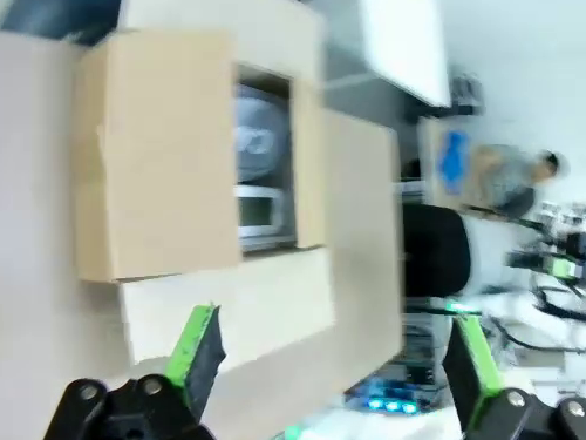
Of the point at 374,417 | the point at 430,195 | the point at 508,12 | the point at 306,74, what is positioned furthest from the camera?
the point at 508,12

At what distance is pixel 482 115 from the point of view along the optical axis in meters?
2.939

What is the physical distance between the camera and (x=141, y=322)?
39.1 centimetres

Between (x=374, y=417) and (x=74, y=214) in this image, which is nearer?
(x=74, y=214)

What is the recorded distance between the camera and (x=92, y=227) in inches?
15.92

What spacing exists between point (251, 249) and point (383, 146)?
0.576 meters

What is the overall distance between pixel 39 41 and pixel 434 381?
1927mm

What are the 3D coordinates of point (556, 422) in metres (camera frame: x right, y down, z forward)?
(0.067, 0.052, 0.086)

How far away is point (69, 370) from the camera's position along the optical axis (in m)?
0.423

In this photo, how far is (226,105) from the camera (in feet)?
1.590

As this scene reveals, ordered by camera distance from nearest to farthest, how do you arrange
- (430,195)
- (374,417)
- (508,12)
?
1. (374,417)
2. (430,195)
3. (508,12)

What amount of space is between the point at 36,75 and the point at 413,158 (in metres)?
2.804

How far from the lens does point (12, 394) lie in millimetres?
362

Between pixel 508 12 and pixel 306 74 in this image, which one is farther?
pixel 508 12

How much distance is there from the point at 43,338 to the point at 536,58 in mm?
3341

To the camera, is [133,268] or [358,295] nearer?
[133,268]

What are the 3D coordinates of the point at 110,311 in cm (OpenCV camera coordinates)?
(-22.0, 11.0, 47.5)

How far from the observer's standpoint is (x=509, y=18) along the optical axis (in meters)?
2.333

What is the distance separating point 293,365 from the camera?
73.1 centimetres

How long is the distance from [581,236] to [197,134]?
22.21 inches

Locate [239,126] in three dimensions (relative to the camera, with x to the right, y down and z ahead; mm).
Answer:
(-72, -126, 562)

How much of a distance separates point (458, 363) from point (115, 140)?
364mm

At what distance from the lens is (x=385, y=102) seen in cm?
275.3
